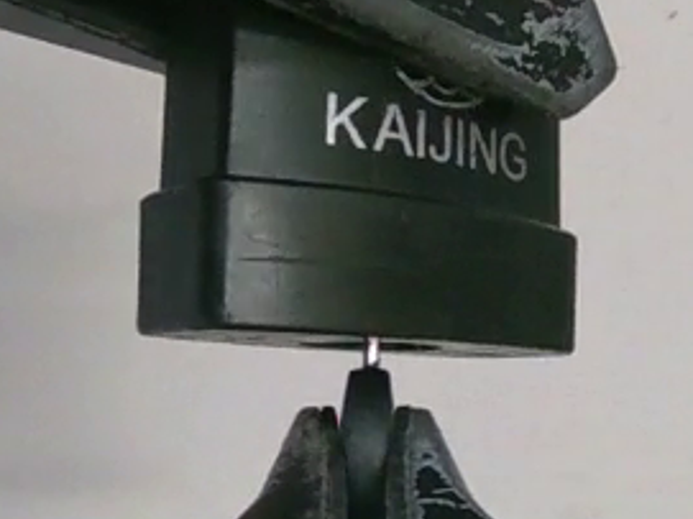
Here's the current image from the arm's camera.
Need depth of the surface at x=640, y=405 from the camera. (in cm)
Answer: 35.1 cm
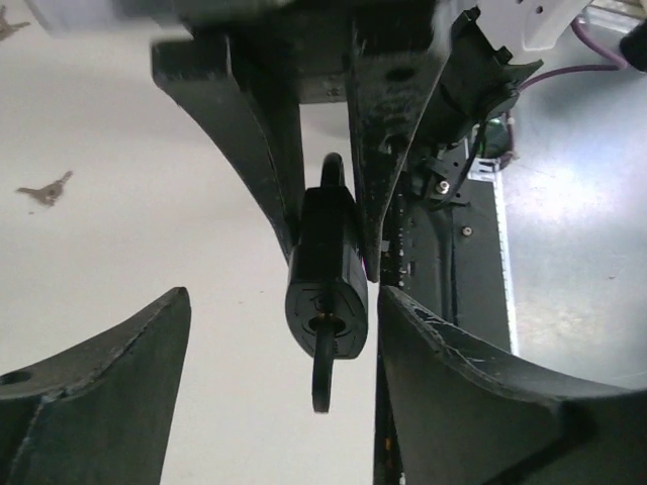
Need depth of the surface at x=484, y=225 from the camera. (in cm)
Answer: 49.6 cm
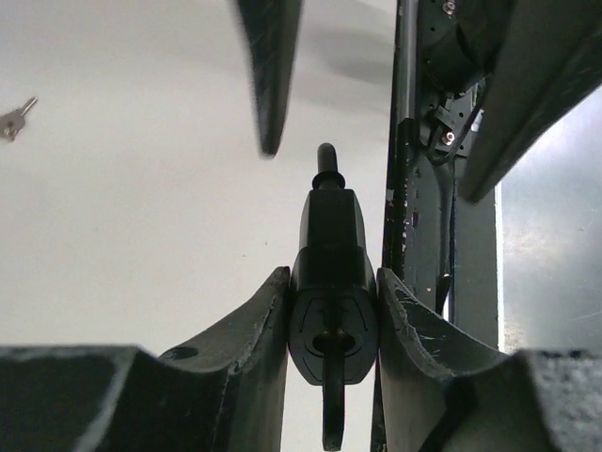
Need depth of the surface at x=310, y=47 from the camera. (in cm)
Answer: 42.1 cm
